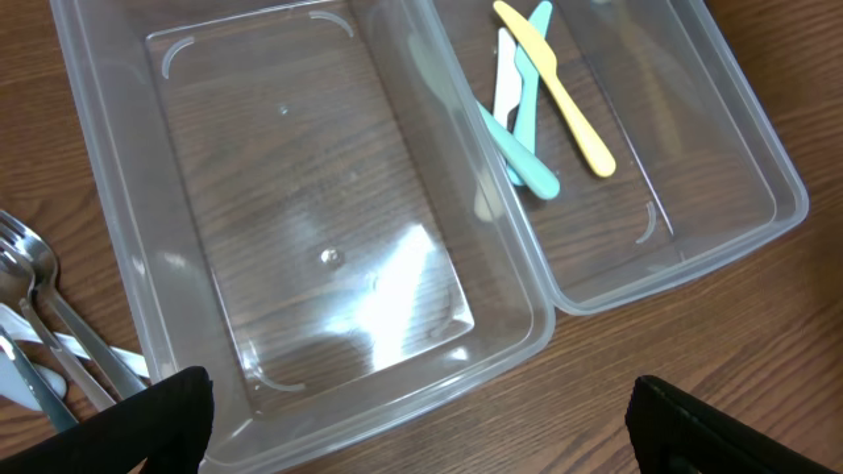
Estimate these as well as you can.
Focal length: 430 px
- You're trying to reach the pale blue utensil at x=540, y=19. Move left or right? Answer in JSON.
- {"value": "right"}
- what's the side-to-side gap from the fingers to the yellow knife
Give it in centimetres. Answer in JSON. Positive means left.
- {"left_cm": -14.0}
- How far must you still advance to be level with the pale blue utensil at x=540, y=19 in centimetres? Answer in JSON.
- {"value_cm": 34.4}
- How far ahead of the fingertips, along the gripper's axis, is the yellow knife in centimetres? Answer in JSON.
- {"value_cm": 26.6}
